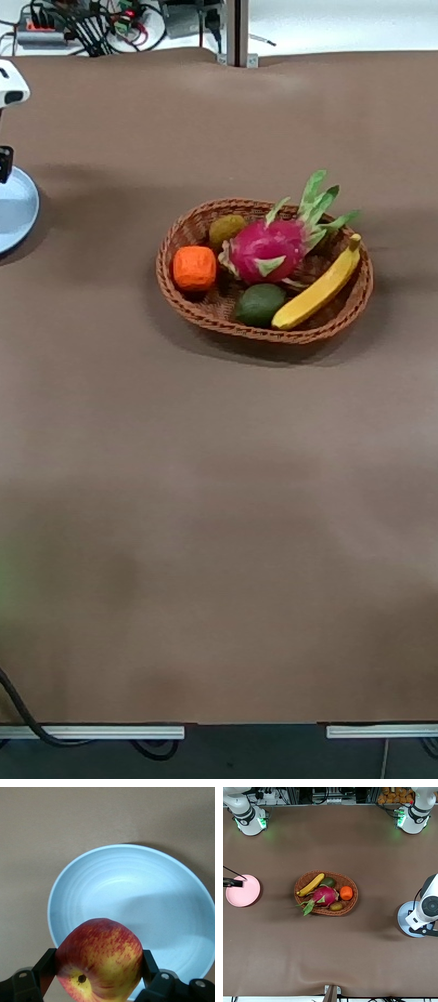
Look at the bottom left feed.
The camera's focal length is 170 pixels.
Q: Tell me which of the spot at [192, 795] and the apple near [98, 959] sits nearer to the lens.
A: the apple near [98, 959]
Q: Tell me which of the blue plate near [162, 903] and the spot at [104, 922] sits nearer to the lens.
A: the spot at [104, 922]
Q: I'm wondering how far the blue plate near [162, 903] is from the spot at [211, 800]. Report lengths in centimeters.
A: 10.9cm
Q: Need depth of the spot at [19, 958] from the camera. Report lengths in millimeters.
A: 315mm
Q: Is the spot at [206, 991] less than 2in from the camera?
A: no
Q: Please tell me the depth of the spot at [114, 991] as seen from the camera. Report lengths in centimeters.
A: 11.5cm
